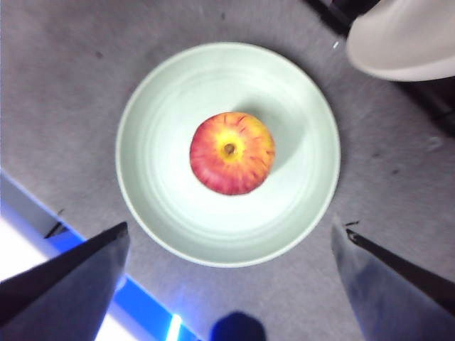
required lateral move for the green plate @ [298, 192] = right
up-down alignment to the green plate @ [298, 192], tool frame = down 5.9 cm
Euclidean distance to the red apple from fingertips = 11.4 cm
